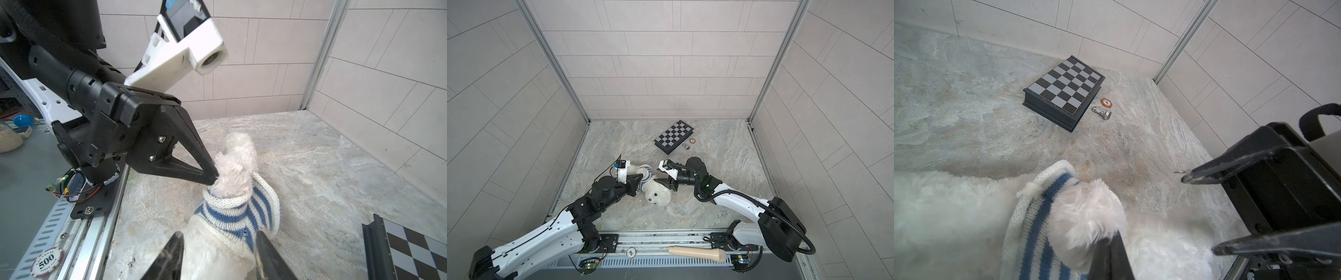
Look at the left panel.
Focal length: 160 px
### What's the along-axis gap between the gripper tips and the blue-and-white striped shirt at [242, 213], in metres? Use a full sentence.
For the fingertips to be even with the blue-and-white striped shirt at [242, 213], the arm must advance 0.059 metres.

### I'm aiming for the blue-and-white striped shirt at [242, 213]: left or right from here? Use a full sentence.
To bring the tool in line with the blue-and-white striped shirt at [242, 213], nudge it right.

